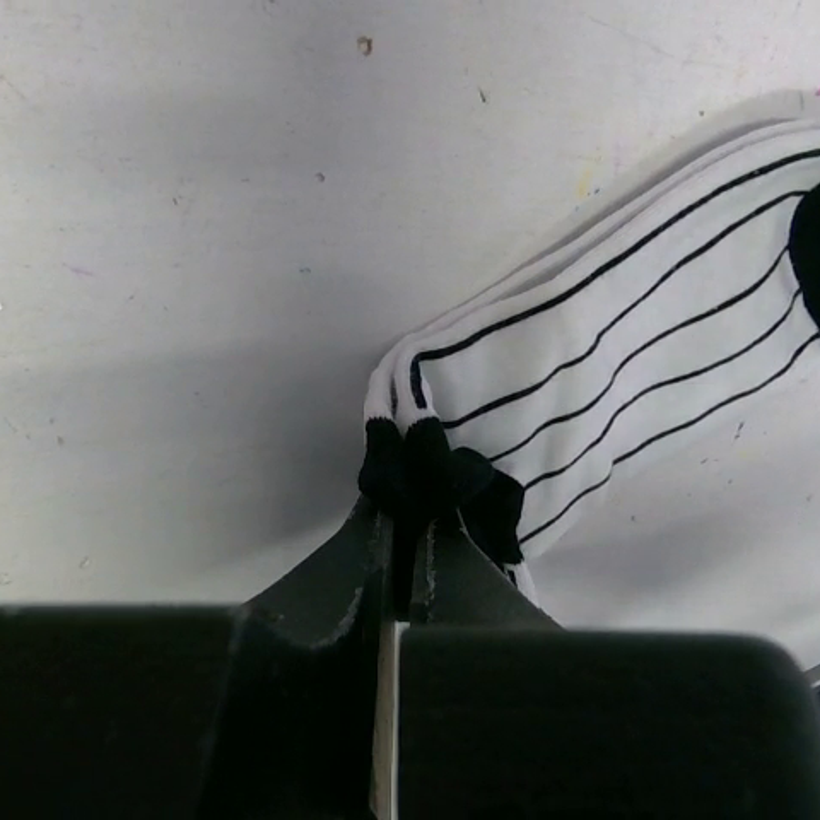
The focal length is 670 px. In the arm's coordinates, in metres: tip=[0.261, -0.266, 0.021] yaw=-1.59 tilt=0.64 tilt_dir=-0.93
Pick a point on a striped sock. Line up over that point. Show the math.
Striped sock: at (634, 342)
Where the gripper would land: (391, 465)
Offset right in the image ≈ 0.068 m
Offset up in the image ≈ 0.020 m
Image right, in the arm's axes = (cos(yaw), sin(yaw)) = (cos(-1.59), sin(-1.59)) = (-0.019, -1.000)
Image up, in the arm's axes = (-sin(yaw), cos(yaw)) = (1.000, -0.019)
Move = offset right × image right + offset up × image up = 0.068 × (-0.019, -1.000) + 0.020 × (1.000, -0.019) = (0.019, -0.068) m
New position = tip + move = (0.261, -0.266) + (0.019, -0.068) = (0.280, -0.334) m
Length of the move = √(0.019² + (-0.068)²) = 0.071 m
Lined up already (within 0.02 m)? 0.071 ≥ 0.02, so no
